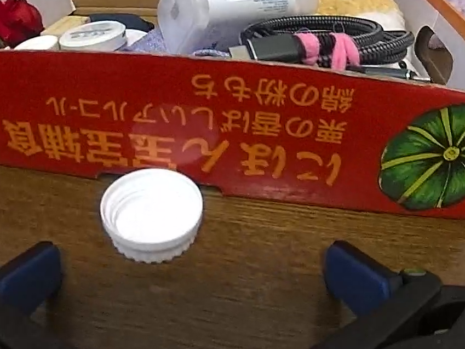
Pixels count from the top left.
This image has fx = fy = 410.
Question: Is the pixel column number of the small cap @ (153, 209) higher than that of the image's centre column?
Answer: no

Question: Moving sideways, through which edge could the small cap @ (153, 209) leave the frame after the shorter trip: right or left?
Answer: left

